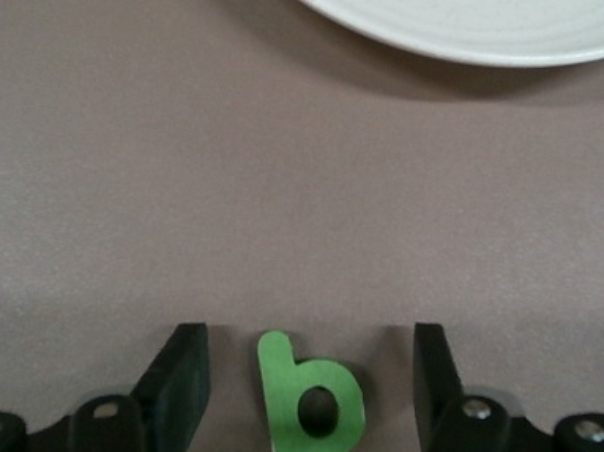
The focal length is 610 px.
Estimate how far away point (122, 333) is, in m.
0.156
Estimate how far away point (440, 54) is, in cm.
15.5
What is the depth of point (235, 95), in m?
0.176
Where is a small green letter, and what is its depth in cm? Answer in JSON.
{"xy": [286, 378], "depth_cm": 15.1}
